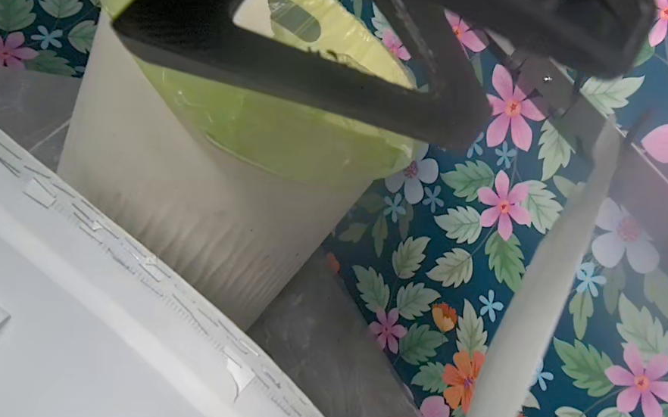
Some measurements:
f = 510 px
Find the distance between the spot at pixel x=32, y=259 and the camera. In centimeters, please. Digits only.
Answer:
29.8
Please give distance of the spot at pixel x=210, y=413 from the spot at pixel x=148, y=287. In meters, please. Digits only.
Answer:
0.066
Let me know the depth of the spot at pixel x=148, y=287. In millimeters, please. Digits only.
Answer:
278
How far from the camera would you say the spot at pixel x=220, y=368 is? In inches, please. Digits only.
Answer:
10.7
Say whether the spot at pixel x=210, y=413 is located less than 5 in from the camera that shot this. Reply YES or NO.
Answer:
NO
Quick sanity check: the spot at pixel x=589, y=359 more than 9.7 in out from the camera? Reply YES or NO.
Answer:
YES
